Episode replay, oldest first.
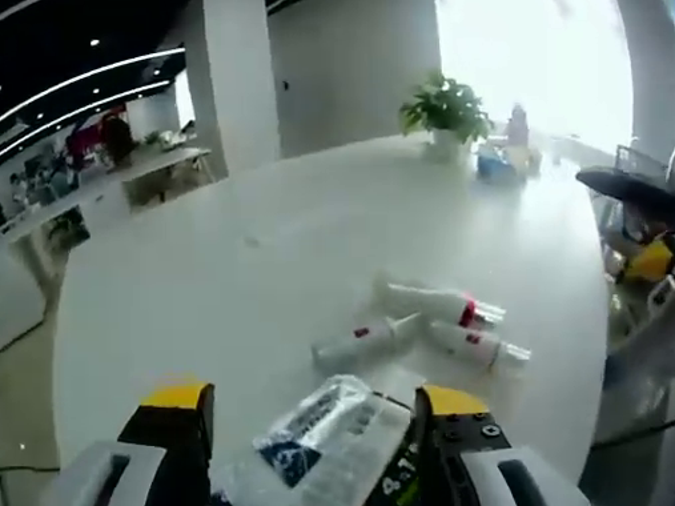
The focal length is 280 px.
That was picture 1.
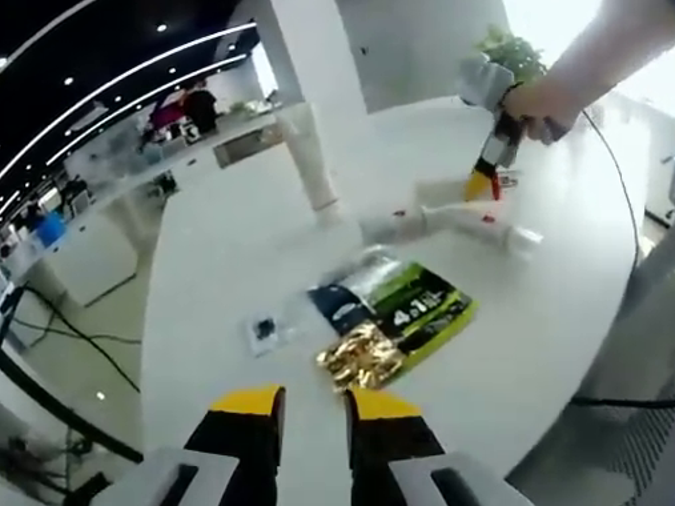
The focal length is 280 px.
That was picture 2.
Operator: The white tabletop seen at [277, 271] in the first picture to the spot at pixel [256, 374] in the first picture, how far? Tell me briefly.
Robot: Roughly 7.5 inches in a straight line.
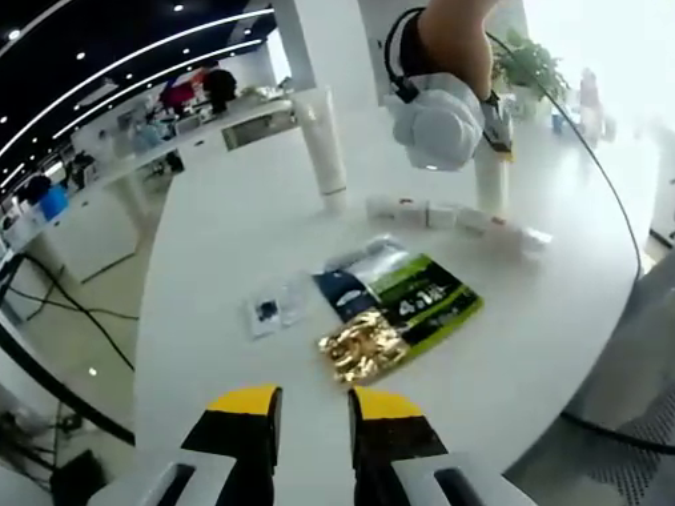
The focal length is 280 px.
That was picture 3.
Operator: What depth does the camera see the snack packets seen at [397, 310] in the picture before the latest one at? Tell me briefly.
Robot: Its depth is about 10.2 inches.
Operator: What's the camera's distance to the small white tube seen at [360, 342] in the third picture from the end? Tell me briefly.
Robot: About 10.5 inches.
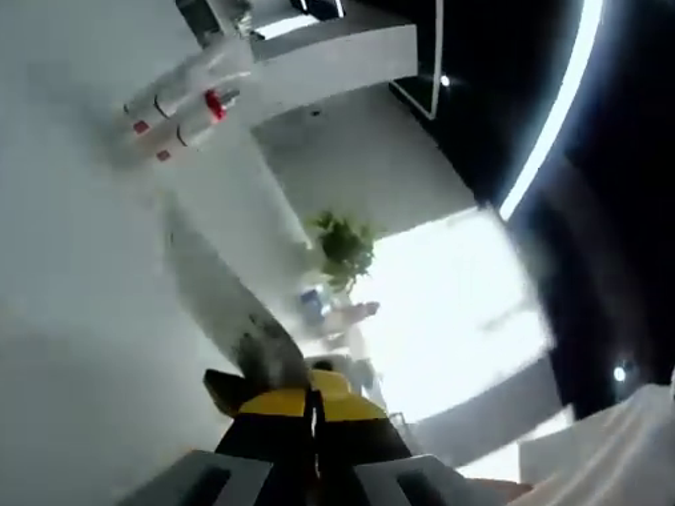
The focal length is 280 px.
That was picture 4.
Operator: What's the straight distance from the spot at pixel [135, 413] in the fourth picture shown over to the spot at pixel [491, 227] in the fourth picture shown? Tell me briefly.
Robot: Estimated: 116.2 inches.
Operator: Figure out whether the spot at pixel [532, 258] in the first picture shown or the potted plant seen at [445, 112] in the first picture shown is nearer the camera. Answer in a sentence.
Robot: Pretty sure it's the spot at pixel [532, 258] in the first picture shown.
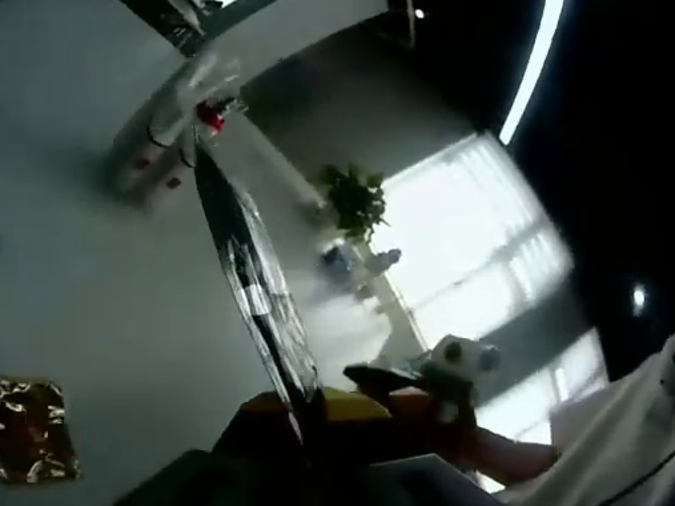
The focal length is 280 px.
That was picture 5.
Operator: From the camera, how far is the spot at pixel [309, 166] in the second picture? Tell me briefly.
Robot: Roughly 14.8 inches.
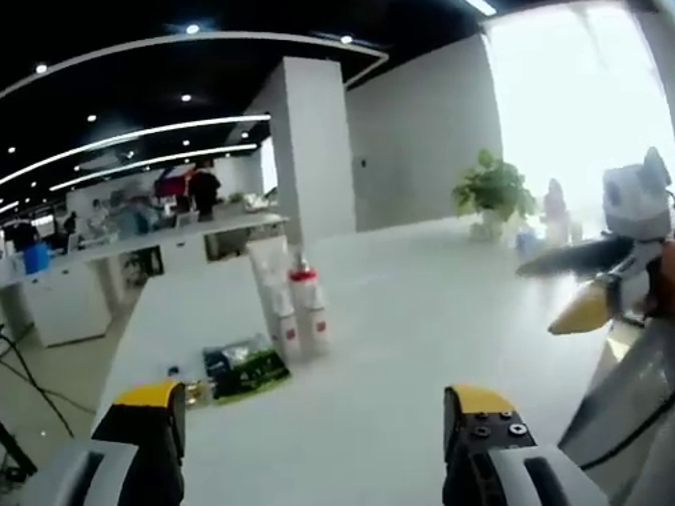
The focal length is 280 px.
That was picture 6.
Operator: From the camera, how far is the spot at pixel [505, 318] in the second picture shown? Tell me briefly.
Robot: Roughly 8.7 inches from the viewpoint.
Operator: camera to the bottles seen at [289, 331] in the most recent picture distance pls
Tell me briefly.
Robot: Somewhere near 15.2 inches.
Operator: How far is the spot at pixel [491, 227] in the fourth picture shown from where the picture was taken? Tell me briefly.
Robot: I'd say 99.7 inches.
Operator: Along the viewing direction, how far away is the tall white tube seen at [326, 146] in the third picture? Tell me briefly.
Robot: Roughly 14.4 inches.
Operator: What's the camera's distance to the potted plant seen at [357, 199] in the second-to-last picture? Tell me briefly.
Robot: About 47.0 inches from the camera.
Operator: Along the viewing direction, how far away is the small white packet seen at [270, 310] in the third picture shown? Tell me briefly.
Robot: Around 11.2 inches.
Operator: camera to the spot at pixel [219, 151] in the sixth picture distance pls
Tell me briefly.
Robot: Estimated at 199.0 inches.
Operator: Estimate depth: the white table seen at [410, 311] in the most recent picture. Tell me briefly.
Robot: Depth: 21.0 inches.
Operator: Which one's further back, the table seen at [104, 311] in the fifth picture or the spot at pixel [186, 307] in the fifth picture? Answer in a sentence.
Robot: I think the spot at pixel [186, 307] in the fifth picture.
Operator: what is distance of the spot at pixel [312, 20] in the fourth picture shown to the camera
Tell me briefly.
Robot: About 145.4 inches.
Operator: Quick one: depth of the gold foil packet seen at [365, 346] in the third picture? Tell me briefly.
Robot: It's roughly 8.9 inches from the lens.
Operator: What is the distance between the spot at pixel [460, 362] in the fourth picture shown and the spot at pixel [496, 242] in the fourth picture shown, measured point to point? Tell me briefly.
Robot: Around 47.7 inches.
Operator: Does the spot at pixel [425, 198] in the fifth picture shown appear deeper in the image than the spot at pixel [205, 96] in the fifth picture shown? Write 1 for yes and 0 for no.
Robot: 1
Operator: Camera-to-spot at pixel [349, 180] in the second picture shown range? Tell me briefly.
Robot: Its depth is about 22.2 inches.
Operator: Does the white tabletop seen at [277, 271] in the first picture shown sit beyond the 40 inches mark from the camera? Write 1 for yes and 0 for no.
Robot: 0
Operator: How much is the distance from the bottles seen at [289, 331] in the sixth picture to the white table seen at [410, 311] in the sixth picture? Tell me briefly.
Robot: Roughly 10.2 inches.
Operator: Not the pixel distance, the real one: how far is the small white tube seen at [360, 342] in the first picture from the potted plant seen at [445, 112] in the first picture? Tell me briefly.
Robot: About 39.2 inches, straight-line.
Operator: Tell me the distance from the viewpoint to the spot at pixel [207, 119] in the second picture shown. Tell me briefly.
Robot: It's 131.4 inches away.
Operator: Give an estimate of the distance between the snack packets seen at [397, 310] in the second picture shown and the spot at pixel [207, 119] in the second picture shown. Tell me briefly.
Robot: Looks like 160.7 inches.
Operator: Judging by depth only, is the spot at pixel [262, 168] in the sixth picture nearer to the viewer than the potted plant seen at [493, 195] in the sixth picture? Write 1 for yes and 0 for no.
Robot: 0
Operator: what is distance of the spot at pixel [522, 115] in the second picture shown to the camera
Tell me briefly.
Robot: It's 9.6 inches away.
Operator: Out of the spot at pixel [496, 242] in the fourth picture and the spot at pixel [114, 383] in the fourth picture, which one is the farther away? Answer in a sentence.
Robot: It would be the spot at pixel [496, 242] in the fourth picture.
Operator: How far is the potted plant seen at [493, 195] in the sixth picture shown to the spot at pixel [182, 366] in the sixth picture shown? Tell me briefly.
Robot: Estimated: 45.7 inches.
